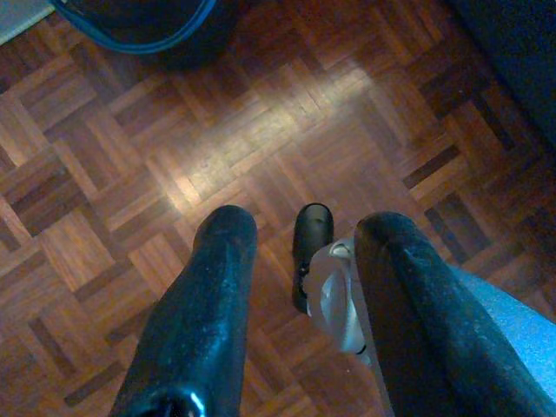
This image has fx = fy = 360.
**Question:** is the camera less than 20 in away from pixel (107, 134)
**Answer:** Nope

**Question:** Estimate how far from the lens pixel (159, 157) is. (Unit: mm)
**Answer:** That's 654 mm.

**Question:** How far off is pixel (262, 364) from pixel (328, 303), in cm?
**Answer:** 40.7 cm

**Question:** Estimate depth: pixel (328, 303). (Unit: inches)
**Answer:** Close to 12.1 in.

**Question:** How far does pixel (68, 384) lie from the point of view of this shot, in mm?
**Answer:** Approximately 650 mm.

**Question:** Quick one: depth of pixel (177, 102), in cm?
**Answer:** It's about 65.3 cm away.

